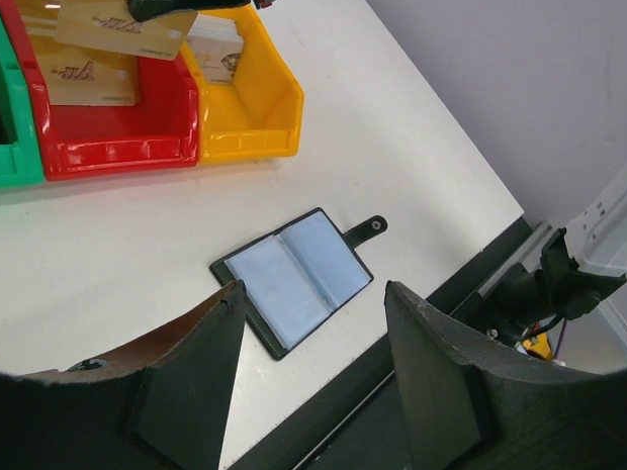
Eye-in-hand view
### Compared with the spot at (164, 262), is the spot at (349, 341) closer to the camera? True or false?
False.

### Is the camera closer to the spot at (454, 330) than to the spot at (110, 13)? True or false?
True.

### which is nearer, the spot at (458, 377) or the spot at (364, 86)
The spot at (458, 377).

### What is the distance between the camera and the spot at (118, 450)?
Around 6.0 cm.

